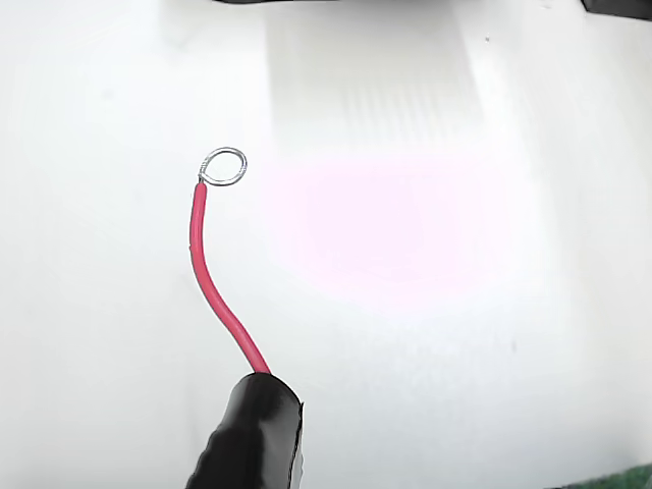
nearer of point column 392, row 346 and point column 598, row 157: Point column 392, row 346
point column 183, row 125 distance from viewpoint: 37.0 centimeters
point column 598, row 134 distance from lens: 39.7 centimeters
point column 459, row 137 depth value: 38.4 centimeters
